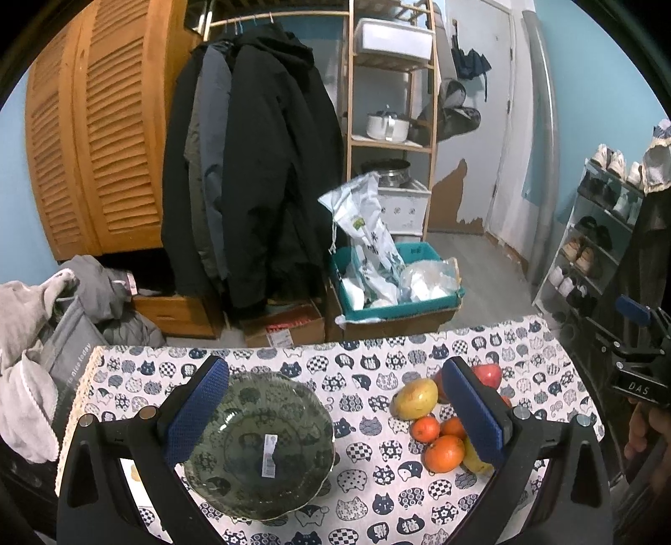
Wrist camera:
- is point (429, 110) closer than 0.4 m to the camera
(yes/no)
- no
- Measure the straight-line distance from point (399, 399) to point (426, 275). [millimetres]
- I get 409 mm.
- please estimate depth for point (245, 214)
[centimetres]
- I'd estimate 52.6 cm.
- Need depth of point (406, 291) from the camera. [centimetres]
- Its depth is about 68.8 cm.
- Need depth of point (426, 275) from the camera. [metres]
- 0.690 m.
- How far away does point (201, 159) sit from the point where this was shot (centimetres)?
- Approximately 47.9 cm.
